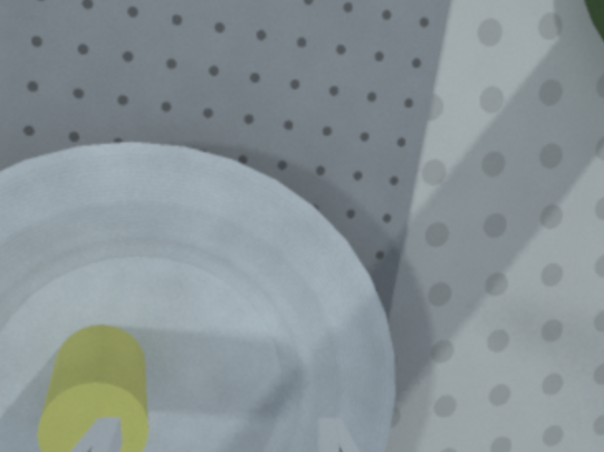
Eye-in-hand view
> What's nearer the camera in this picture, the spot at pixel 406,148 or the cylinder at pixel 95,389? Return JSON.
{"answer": "cylinder at pixel 95,389"}
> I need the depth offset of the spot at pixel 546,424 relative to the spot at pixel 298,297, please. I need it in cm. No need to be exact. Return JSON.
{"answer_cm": 5}
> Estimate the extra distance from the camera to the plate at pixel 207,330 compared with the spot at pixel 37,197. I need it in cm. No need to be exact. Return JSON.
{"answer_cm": 3}
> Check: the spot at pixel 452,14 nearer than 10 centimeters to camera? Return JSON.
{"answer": false}
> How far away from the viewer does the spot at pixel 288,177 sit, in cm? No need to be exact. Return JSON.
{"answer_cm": 25}
